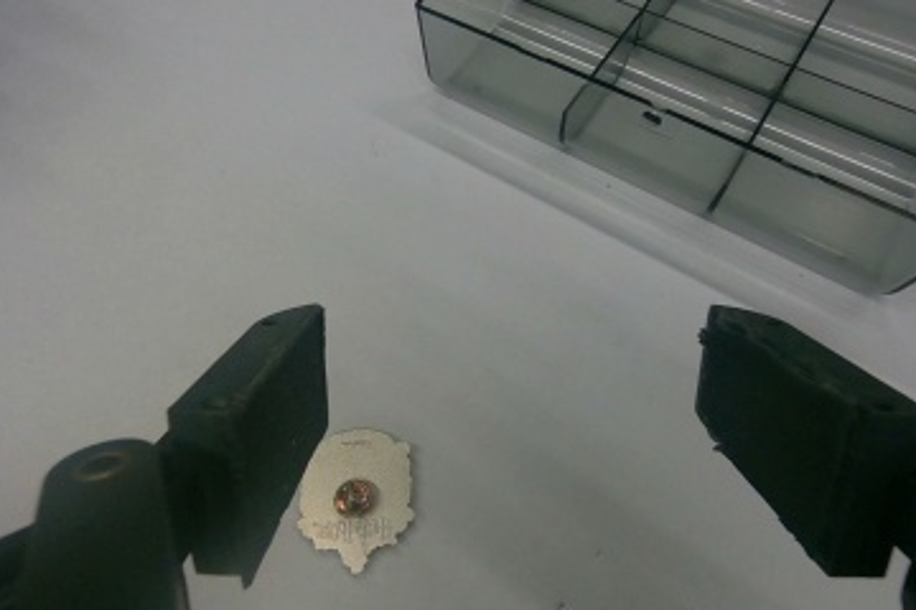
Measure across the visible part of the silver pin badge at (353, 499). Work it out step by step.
True span ≈ 3.7 cm
Edge pixels: (320, 547), (395, 441)
Span in pixels = √((395 − 320)² + (547 − 441)²) = 130 px
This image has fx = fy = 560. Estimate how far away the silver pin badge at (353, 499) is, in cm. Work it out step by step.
Distance from the camera = focal length × true span ÷ span in pixels = 560 × 3.7 ÷ 130 = 15.9 cm
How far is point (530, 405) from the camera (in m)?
0.176
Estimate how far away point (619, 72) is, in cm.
22.4
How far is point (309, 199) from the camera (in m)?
0.215
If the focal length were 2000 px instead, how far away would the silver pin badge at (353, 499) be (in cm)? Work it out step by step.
Distance from the camera = focal length × true span ÷ span in pixels = 2000 × 3.7 ÷ 130 = 56.9 cm
